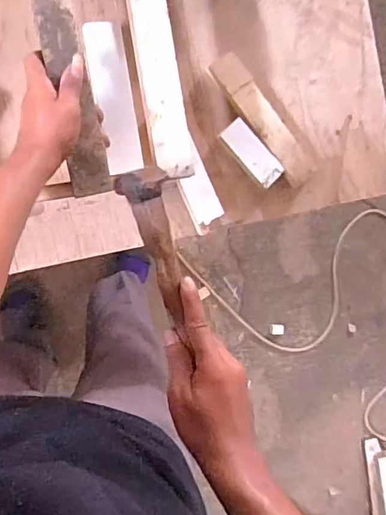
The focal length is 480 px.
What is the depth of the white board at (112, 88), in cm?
62.5
